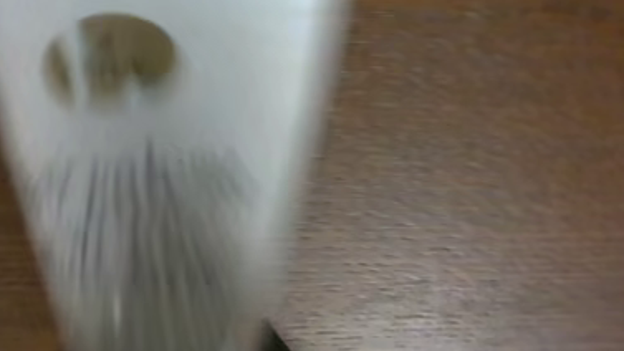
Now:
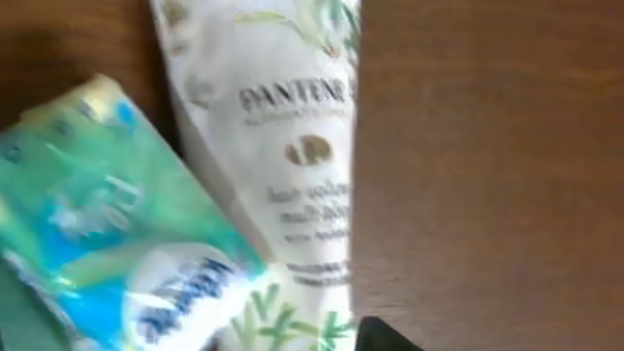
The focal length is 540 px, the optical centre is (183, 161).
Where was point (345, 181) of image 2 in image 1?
[297, 137]
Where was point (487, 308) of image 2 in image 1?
[567, 327]
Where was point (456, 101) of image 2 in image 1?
[523, 25]
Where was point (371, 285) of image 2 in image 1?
[384, 288]
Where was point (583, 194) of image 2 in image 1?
out of view
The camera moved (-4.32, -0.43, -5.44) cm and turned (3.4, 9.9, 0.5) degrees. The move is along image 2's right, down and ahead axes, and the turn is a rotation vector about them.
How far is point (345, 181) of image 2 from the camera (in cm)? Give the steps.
Same point in image 1: (297, 137)
Lens distortion: small
Without the rotation = (297, 137) rotated by (-3.4, -9.9, -0.5) degrees = (202, 169)
Disparity in x = 202 - 345 = -143 px
Pixels from centre = 202 - 183 = 19 px
Depth = (focal length * move right - pixels from centre * move ahead) / disparity = (540 * (-4.32) - 19 * (-5.44)) / (-143) = (-2332.8 - (-103.36)) / (-143) = -2229.44 / (-143) = 15.6 cm
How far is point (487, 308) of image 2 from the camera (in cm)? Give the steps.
Same point in image 1: (567, 327)
Lens distortion: small
Without the rotation = (567, 327) rotated by (-3.4, -9.9, -0.5) degrees = (448, 342)
Disparity in x = 448 - 487 = -39 px
Pixels from centre = 448 - 183 = 265 px
Depth = (focal length * move right - pixels from centre * move ahead) / disparity = (540 * (-4.32) - 265 * (-5.44)) / (-39) = (-2332.8 - (-1441.6)) / (-39) = -891.2 / (-39) = 22.9 cm
